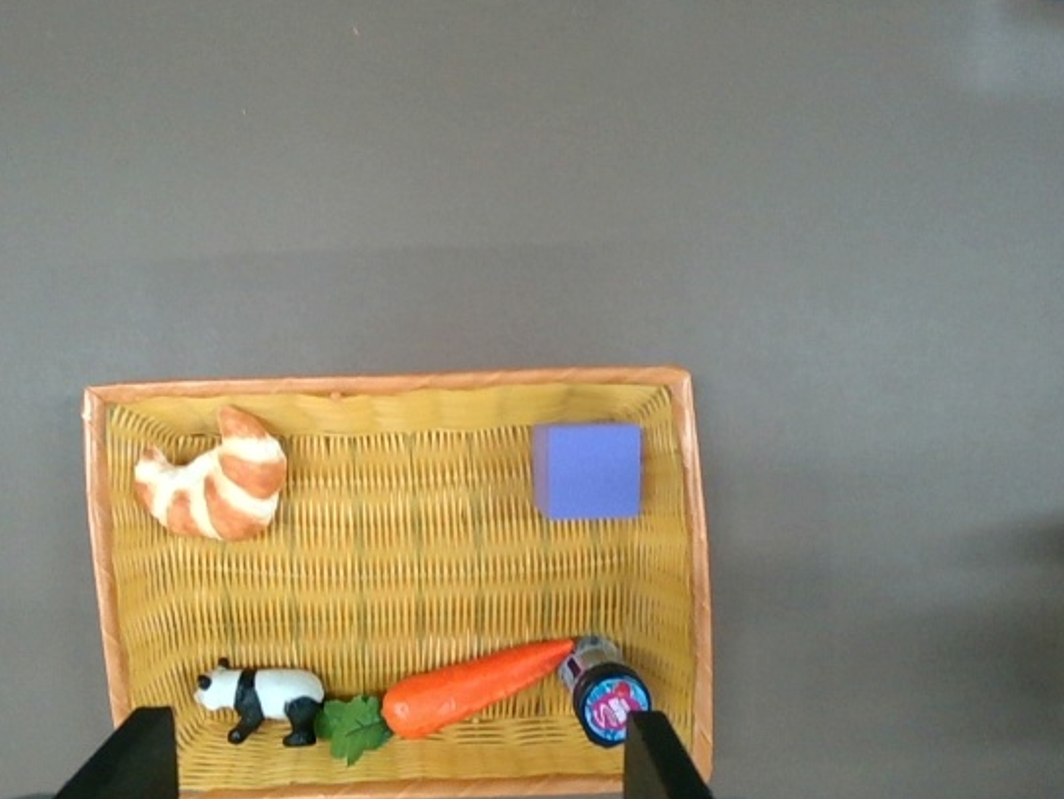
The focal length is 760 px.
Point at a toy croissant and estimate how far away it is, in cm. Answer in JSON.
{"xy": [216, 497], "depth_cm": 50.3}
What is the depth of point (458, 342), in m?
0.554
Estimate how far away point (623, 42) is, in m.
0.546
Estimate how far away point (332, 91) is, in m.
0.542
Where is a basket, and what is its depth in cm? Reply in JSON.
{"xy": [409, 556], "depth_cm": 55.7}
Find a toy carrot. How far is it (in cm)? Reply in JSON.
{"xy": [434, 699], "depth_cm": 53.2}
